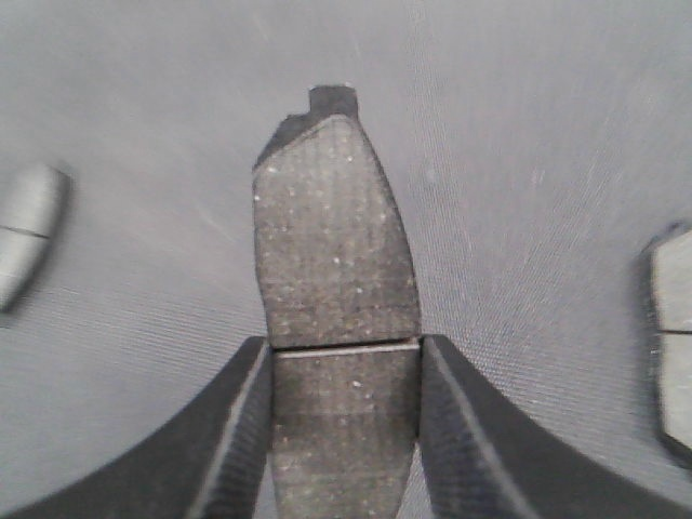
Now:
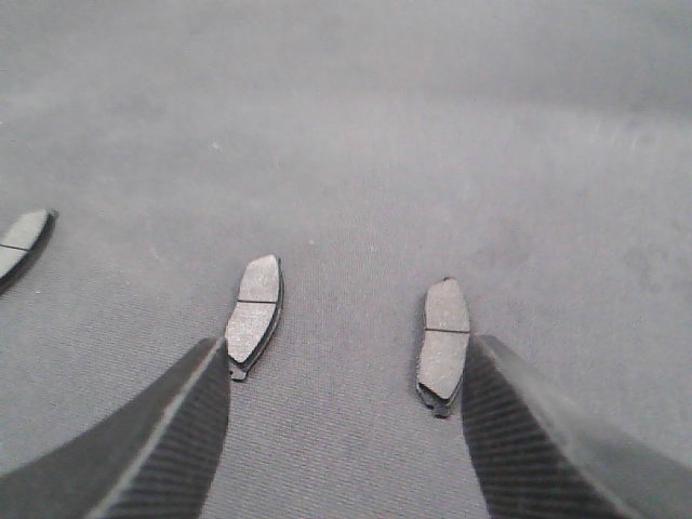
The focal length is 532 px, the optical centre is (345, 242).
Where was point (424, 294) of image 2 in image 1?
[642, 257]
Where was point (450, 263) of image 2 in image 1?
[678, 191]
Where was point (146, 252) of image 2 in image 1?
[197, 217]
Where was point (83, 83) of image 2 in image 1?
out of view
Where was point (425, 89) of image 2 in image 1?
out of view
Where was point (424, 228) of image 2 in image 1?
[620, 129]
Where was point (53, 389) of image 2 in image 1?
[116, 439]
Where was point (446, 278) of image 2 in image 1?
[676, 225]
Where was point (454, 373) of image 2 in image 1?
out of view
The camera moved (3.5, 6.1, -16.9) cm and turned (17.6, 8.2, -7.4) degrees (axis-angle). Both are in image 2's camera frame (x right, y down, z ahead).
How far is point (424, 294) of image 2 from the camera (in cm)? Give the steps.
In image 1: (642, 257)
Lens distortion: small
With the camera's turn undone = (642, 257) rotated by (-17.6, -8.2, 7.4) degrees = (550, 455)
Disparity in y = 455 - 294 = 161 px
Pixels from centre = 455 - 242 = 213 px
Depth = (focal length · move down - pixels from centre · move ahead) / disparity = (532 · 6.1 - 213 · (-16.9)) / 161 = (3245.2 - (-3599.7)) / 161 = 6844.9 / 161 = 42.5 cm
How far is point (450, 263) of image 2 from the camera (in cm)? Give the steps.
In image 1: (678, 191)
Lens distortion: small
With the camera's turn undone = (678, 191) rotated by (-17.6, -8.2, 7.4) degrees = (581, 391)
Disparity in x = 581 - 450 = 131 px
Pixels from centre = 581 - 345 = 236 px
Depth = (focal length · move right - pixels from centre · move ahead) / disparity = (532 · 3.5 - 236 · (-16.9)) / 131 = (1862 - (-3988.4)) / 131 = 5850.4 / 131 = 44.7 cm
